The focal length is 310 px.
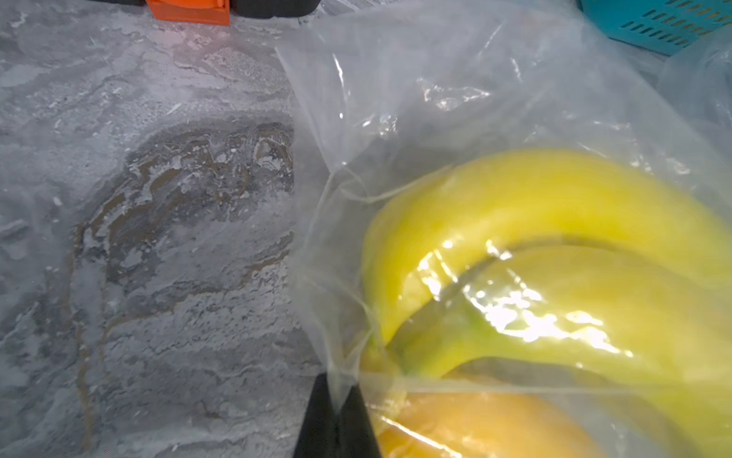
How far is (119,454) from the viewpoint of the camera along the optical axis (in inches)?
4.52

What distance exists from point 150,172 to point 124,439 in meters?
0.10

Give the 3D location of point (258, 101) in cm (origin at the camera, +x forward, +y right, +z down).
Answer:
(15.8, -5.7, -6.3)

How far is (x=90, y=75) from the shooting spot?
0.13 meters

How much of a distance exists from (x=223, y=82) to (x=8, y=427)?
15.6 cm

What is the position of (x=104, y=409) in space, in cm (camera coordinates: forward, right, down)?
(11.5, -10.1, 6.5)

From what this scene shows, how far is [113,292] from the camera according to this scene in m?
0.12

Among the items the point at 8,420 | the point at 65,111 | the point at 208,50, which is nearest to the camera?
the point at 8,420

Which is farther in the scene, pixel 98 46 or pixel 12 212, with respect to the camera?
pixel 98 46

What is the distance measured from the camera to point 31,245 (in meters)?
0.11

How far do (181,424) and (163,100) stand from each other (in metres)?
0.14

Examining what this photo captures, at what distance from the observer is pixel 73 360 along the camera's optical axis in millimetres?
114

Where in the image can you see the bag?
[479, 96]

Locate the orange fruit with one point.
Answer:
(503, 430)

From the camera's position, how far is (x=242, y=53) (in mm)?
159

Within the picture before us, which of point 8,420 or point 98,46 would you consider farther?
point 98,46

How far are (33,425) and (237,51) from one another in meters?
0.17

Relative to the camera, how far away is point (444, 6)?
218 millimetres

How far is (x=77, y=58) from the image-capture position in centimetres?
13.0
